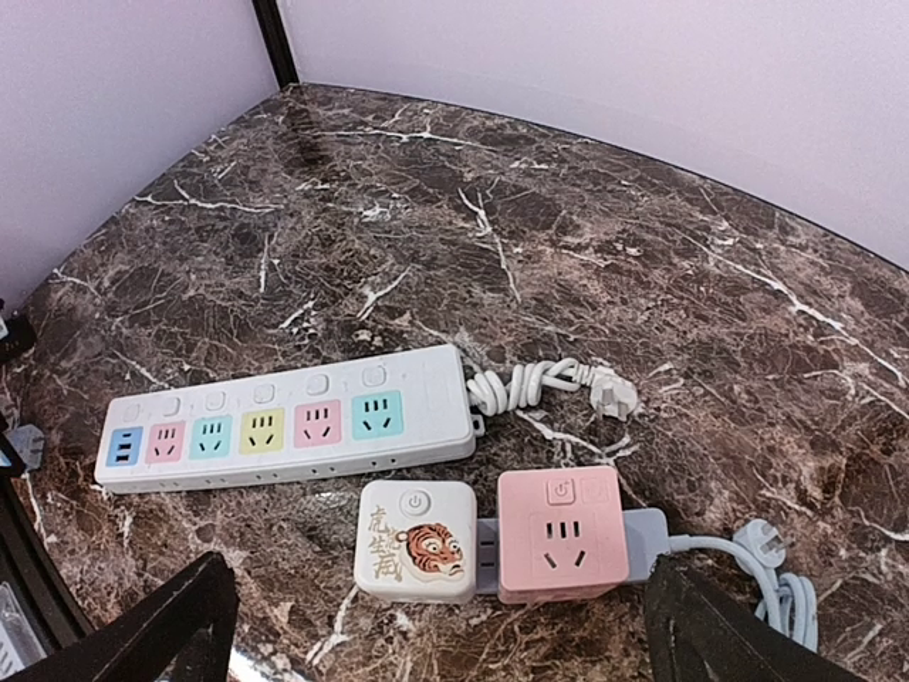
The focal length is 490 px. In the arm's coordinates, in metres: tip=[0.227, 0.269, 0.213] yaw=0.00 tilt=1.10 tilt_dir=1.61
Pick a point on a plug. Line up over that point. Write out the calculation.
Plug: pixel (614, 394)
Where the gripper would land: (474, 634)
Offset right in the image ≈ 0.102 m
Offset up in the image ≈ 0.151 m
Image right, in the arm's axes = (cos(yaw), sin(yaw)) = (cos(0.00), sin(0.00)) = (1.000, 0.000)
Image up, in the arm's axes = (-sin(yaw), cos(yaw)) = (0.000, 1.000)
Move = offset right × image right + offset up × image up = 0.102 × (1.000, 0.000) + 0.151 × (0.000, 1.000) = (0.102, 0.151) m
Goal = tip + move = (0.227, 0.269) + (0.102, 0.151) = (0.329, 0.420) m
Distance to move = √(0.102² + 0.151²) = 0.182 m
Already lined up (within 0.02 m)? 0.182 ≥ 0.02, so no
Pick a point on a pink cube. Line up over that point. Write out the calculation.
Pink cube: pixel (563, 550)
Where the gripper would land: (474, 634)
Offset right in the image ≈ 0.043 m
Offset up in the image ≈ 0.032 m
Image right, in the arm's axes = (cos(yaw), sin(yaw)) = (cos(0.00), sin(0.00)) = (1.000, 0.000)
Image up, in the arm's axes = (-sin(yaw), cos(yaw)) = (0.000, 1.000)
Move = offset right × image right + offset up × image up = 0.043 × (1.000, 0.000) + 0.032 × (0.000, 1.000) = (0.043, 0.032) m
Goal = tip + move = (0.227, 0.269) + (0.043, 0.032) = (0.270, 0.301) m
Distance to move = √(0.043² + 0.032²) = 0.054 m
Already lined up (within 0.02 m)? 0.054 ≥ 0.02, so no
